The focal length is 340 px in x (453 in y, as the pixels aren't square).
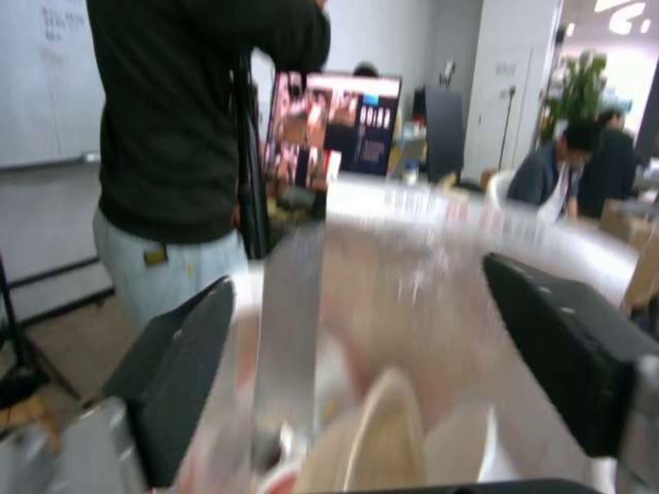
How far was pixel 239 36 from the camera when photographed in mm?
673

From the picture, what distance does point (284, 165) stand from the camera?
1647 mm

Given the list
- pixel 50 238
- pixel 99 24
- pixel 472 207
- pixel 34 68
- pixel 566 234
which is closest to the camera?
pixel 566 234

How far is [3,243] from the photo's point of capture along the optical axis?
6.207 feet

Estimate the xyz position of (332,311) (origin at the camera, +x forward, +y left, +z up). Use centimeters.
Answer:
(37.5, -0.5, -4.9)

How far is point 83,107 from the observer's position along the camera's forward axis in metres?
1.909

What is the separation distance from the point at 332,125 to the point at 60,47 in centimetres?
152.8

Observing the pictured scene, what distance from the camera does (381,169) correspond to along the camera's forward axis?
4.994 feet

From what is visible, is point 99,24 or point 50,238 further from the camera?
point 50,238

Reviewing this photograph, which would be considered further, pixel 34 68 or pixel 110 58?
pixel 34 68

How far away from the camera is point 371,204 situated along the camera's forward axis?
34.4cm

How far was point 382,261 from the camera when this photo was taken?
36.3cm

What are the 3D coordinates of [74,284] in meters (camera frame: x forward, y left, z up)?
(2.187, 1.691, -0.152)

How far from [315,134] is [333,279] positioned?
1.353 meters

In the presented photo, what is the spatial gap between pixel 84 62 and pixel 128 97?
1640mm

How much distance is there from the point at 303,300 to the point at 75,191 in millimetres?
2402

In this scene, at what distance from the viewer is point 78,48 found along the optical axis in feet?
5.978
